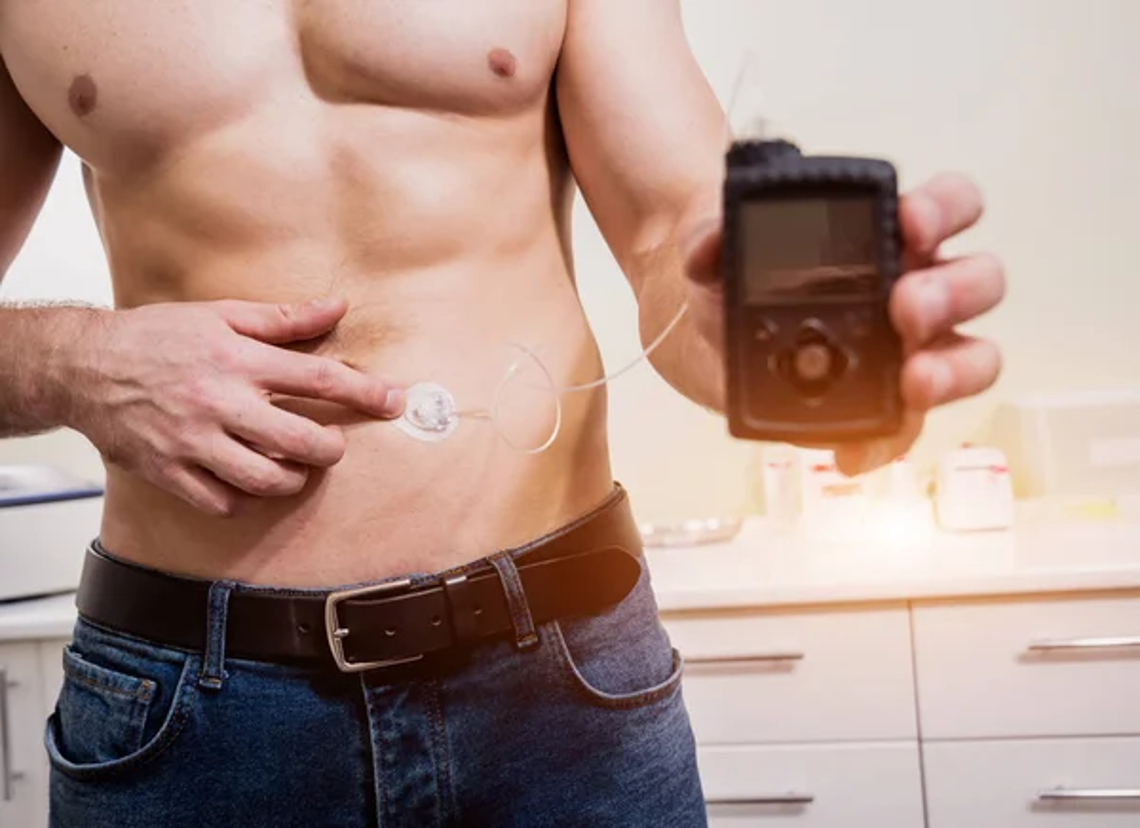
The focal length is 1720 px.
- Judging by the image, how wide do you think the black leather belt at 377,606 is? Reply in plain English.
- Just about 4.4 cm.
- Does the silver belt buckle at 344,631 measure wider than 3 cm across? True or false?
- true
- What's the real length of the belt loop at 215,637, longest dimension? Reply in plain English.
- 5.9 cm end to end.
